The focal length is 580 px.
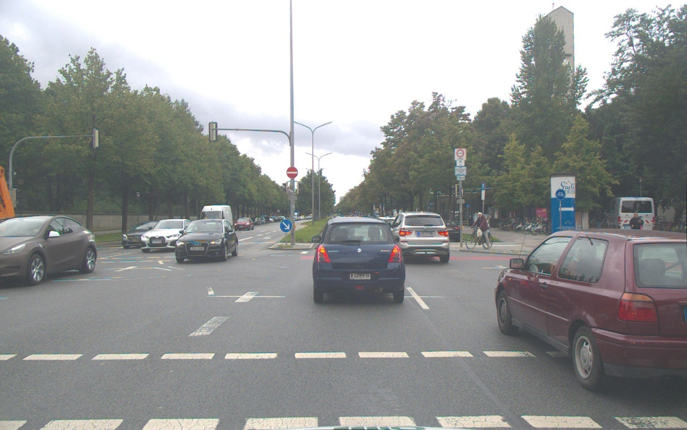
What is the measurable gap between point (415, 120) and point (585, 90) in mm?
20663

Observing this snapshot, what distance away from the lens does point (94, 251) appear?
16877 mm

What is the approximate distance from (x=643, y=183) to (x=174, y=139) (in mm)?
42000

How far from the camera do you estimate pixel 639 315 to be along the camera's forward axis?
455cm

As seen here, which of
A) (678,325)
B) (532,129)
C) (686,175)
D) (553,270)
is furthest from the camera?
(532,129)

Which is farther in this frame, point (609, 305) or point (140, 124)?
point (140, 124)

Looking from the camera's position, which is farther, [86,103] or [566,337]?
[86,103]

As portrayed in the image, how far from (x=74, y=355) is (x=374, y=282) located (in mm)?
4780

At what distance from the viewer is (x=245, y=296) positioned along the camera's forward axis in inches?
440

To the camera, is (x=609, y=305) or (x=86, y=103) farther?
(x=86, y=103)

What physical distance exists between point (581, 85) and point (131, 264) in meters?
53.5

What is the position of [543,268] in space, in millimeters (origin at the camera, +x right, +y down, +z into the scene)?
(2284, 633, 6781)

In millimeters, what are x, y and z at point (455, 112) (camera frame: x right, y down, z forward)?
(7989, -7045, 43264)

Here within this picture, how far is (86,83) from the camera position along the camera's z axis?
1680 inches

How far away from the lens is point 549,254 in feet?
22.2

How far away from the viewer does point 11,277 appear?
13548mm

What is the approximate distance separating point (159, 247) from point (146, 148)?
1673 cm

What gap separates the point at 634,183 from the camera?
52.2m

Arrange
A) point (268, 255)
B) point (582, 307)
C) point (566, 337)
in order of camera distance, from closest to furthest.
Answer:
point (582, 307)
point (566, 337)
point (268, 255)

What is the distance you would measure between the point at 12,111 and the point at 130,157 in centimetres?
808

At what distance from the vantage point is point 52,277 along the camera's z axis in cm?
1437

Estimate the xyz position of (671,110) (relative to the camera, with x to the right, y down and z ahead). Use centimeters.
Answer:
(2119, -633, 3794)

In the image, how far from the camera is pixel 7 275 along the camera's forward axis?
44.0 feet
